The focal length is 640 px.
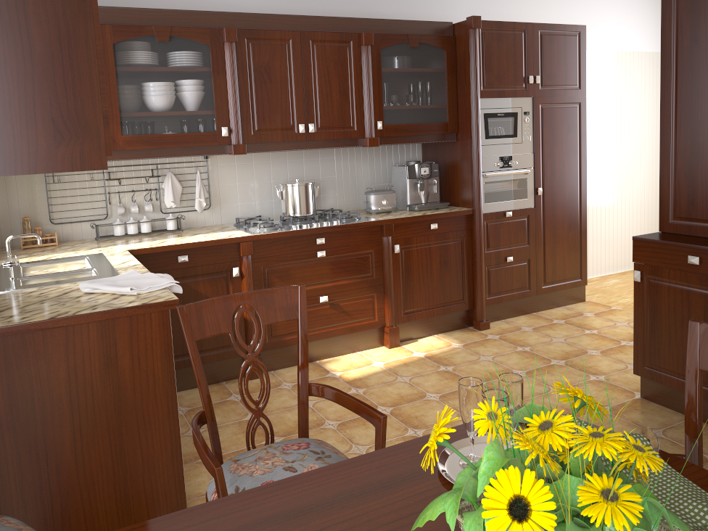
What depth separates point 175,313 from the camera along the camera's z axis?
135 inches

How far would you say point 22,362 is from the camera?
1983 mm

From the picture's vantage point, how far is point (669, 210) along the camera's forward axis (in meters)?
2.96

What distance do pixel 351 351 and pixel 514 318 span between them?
1278mm

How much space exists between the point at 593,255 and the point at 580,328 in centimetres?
160

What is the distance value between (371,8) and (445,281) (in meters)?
1.93

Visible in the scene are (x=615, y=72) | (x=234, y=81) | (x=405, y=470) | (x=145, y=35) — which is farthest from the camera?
(x=615, y=72)

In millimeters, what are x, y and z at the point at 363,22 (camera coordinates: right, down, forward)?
(55, -1478, 3800)

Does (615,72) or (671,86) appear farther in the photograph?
(615,72)

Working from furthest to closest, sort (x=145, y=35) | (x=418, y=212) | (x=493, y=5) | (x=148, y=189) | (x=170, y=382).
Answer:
(x=493, y=5) > (x=418, y=212) > (x=148, y=189) > (x=145, y=35) > (x=170, y=382)

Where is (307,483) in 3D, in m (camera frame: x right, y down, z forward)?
(-0.08, 0.36, 1.09)

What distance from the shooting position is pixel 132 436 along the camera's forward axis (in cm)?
217

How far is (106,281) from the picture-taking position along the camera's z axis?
231 centimetres

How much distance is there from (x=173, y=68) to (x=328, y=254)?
135 centimetres

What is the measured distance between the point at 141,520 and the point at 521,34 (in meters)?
3.60

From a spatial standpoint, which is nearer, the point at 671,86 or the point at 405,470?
the point at 405,470

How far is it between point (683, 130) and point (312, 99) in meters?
1.98

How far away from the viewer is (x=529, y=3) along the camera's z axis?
16.0 ft

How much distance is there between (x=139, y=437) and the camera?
2.18 metres

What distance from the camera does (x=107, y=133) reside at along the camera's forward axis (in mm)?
2001

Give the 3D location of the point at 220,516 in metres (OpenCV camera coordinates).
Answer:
(-0.20, 0.38, 1.01)

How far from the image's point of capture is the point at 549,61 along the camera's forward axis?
433cm

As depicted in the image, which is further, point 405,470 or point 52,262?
point 52,262
